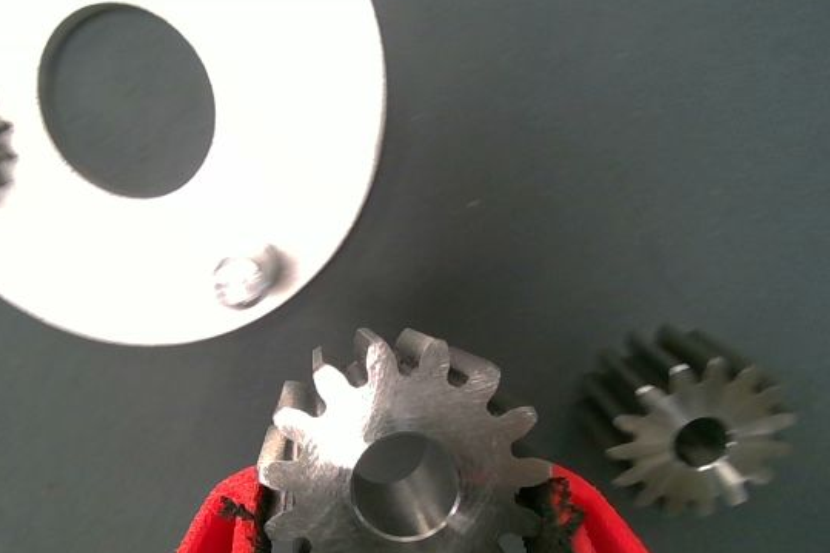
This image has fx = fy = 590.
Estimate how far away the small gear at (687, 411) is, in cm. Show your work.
True size ≈ 5.2 cm
Edges: (656, 339), (728, 504)
Size in pixels = sqrt((728 - 656)^2 + (504 - 339)^2) = 180 px
Distance from the camera = focal length * true size / size in pixels = 590 * 5.2 / 180 = 17.0 cm
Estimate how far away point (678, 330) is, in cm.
18.2
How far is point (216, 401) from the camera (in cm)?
19.2
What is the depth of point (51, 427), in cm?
19.7
